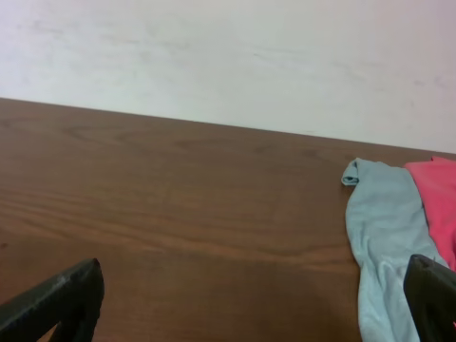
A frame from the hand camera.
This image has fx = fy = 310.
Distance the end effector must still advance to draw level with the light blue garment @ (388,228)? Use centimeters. 24.4 centimeters
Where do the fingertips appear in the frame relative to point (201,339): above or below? above
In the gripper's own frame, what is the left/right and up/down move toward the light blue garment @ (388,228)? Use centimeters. 16.7 centimeters to the right and 15.2 centimeters down
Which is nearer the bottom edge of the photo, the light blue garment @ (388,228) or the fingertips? the fingertips
